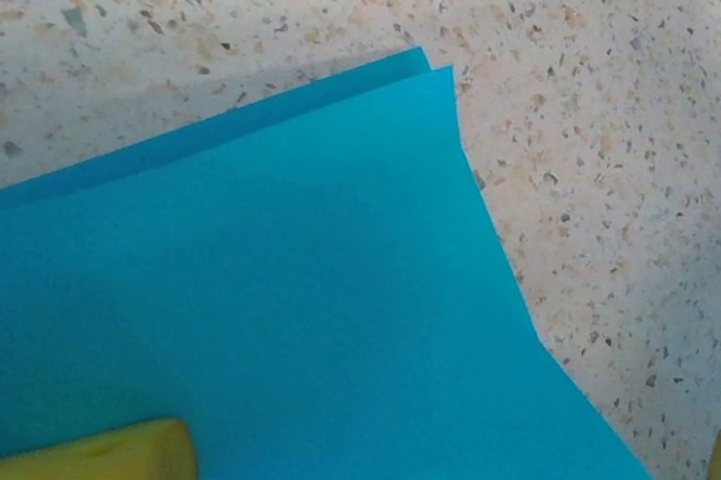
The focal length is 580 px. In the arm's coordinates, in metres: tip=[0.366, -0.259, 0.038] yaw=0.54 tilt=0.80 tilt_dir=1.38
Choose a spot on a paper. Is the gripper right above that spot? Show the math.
Paper: at (309, 334)
Where the gripper would land: (383, 427)
Gap right in the picture ≈ -0.016 m
Gap up in the picture ≈ 0.019 m
Picture right, in the arm's axes = (cos(yaw), sin(yaw)) = (cos(0.54), sin(0.54)) = (0.858, 0.514)
Picture up, in the arm's axes = (-sin(yaw), cos(yaw)) = (-0.514, 0.858)
Move = gap right × picture right + gap up × picture up = -0.016 × (0.858, 0.514) + 0.019 × (-0.514, 0.858) = (-0.023, 0.008) m
Goal = tip + move = (0.366, -0.259) + (-0.023, 0.008) = (0.343, -0.251) m
Length of the move = √((-0.023)² + 0.008²) = 0.024 m
Lined up (within 0.02 m)? 0.024 ≥ 0.02, so no
